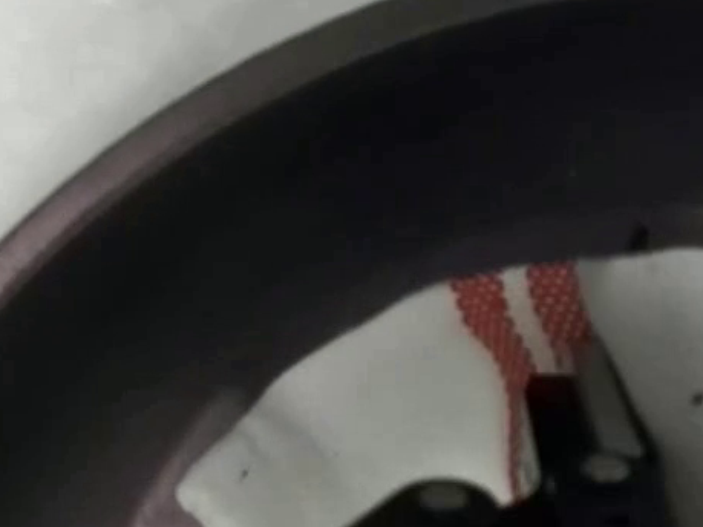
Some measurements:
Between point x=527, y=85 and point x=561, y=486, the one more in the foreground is point x=561, y=486.
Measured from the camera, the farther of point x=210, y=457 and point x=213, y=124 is point x=210, y=457.
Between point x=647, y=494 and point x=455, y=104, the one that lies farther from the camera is point x=455, y=104.
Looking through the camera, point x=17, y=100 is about 226mm away.
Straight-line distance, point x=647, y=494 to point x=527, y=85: 79mm.
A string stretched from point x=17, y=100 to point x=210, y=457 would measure 79mm.
